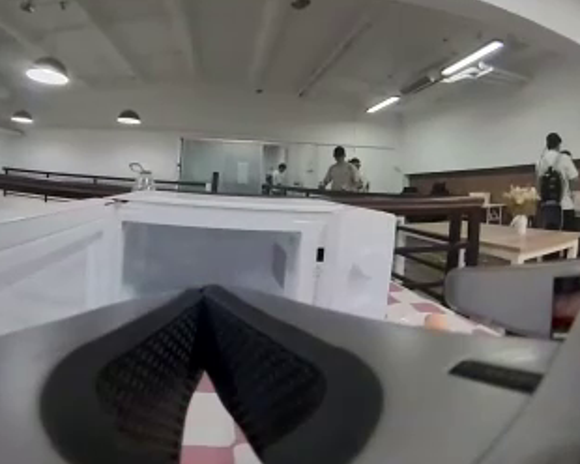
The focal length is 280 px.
Q: How far apart, point to point, are the spot at [345, 2] and the spot at [81, 270]?
A) 644.2 cm B) 323.7 cm
A: B)
Q: What is the range offset of the spot at [429, 285] behind the spot at [81, 270]?
A) 78.7 cm B) 135.9 cm C) 405.2 cm D) 234.7 cm
A: B)
Q: For this image, determine the depth of the spot at [60, 380].
A) 4.9 cm B) 2.4 cm
A: A)
Q: Which is nearer to the camera, would you say: the spot at [234, 330] or the spot at [126, 326]?
A) the spot at [234, 330] B) the spot at [126, 326]
A: B)
Q: From this vantage point, how far off is the spot at [345, 2]?
A) 646.2 cm B) 390.2 cm C) 235.6 cm D) 142.3 cm
A: C)
Q: What's the distance to the spot at [49, 167] from the camera position?
A) 163.9 cm B) 335.3 cm C) 234.4 cm
A: B)
